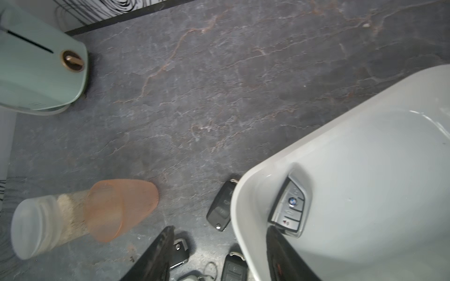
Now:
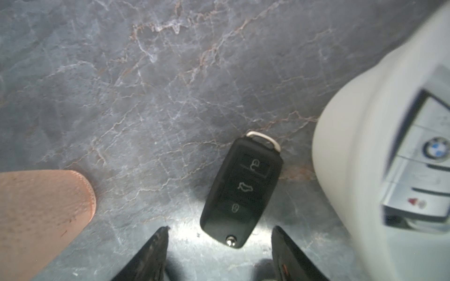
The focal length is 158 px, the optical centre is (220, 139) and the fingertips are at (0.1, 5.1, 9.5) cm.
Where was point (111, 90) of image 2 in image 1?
[176, 149]
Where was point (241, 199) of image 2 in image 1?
[224, 207]
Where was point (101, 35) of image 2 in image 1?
[177, 125]
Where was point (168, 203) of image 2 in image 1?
[193, 206]
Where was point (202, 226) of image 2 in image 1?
[207, 218]
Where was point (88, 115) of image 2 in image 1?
[164, 158]
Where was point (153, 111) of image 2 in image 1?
[193, 161]
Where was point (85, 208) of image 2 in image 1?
[152, 203]
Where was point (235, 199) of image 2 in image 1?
[222, 207]
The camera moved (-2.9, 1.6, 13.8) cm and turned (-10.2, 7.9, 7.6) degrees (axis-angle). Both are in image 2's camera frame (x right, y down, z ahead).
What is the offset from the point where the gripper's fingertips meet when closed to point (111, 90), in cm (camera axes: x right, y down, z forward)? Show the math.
Match in image 1: (176, 149)
Lens distortion: small
With the camera's turn undone = (176, 149) rotated by (10.2, -7.9, -7.6) degrees = (151, 128)
Disparity in x = 151 - 111 = 40 px
Pixels from centre = 151 - 220 = -69 px
Depth = (focal length · move right - pixels from centre · move ahead) / disparity = (158 · (-2.9) - (-69) · 13.8) / 40 = (-458.2 - (-952.2)) / 40 = 494 / 40 = 12.3 cm
Right of the camera ≈ -8.5 cm
Down from the camera ≈ -3.6 cm
From the fingertips = (right, down, depth) - fingertips = (-8.5, -3.6, 12.3) - (0.1, 5.1, 9.5) = (-8.6, -8.7, 2.8) cm
Between the fingers? no
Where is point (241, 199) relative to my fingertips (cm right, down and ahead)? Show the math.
Match in image 1: (224, 207)
Lens distortion: small
With the camera's turn undone = (224, 207) rotated by (10.2, -7.9, -7.6) degrees = (209, 176)
Disparity in x = 209 - 241 = -32 px
Pixels from centre = 209 - 220 = -11 px
Depth = (focal length · move right - pixels from centre · move ahead) / disparity = (158 · (-2.9) - (-11) · 13.8) / (-32) = (-458.2 - (-151.8)) / (-32) = -306.4 / (-32) = 9.6 cm
Right of the camera ≈ 1.3 cm
Down from the camera ≈ 3.4 cm
From the fingertips = (right, down, depth) - fingertips = (1.3, 3.4, 9.6) - (0.1, 5.1, 9.5) = (1.2, -1.7, 0.1) cm
Between the fingers? maybe
